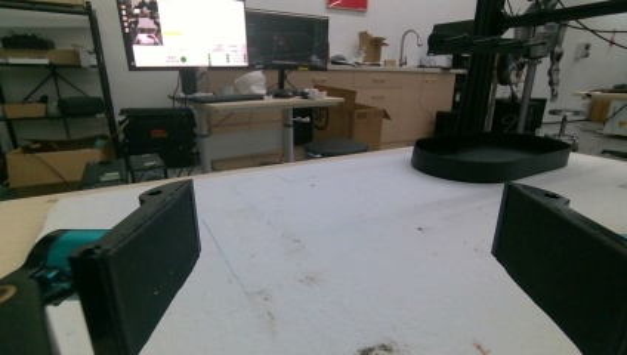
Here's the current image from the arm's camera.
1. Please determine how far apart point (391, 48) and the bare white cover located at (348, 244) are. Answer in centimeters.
approx 287.0 centimeters
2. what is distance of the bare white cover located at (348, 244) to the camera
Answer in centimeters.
Estimated at 27.9 centimeters.
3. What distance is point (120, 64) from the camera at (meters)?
It's 2.201 meters away.
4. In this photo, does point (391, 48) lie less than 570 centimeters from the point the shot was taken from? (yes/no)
yes
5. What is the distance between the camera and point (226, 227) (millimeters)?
Roughly 308 millimeters.
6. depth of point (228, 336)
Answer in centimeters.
Depth: 17.6 centimeters.
